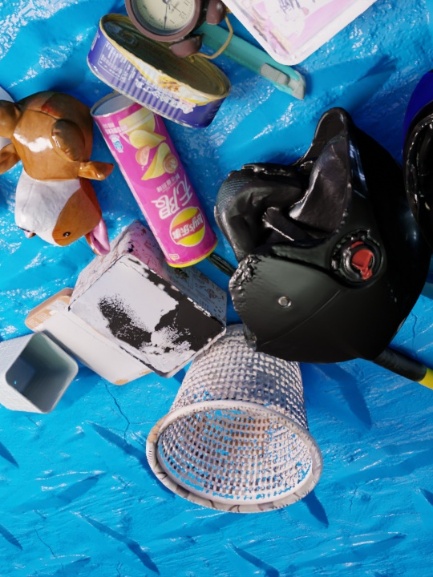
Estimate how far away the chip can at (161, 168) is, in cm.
85.5
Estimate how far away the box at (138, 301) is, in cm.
100.4
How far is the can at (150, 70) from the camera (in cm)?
77.0
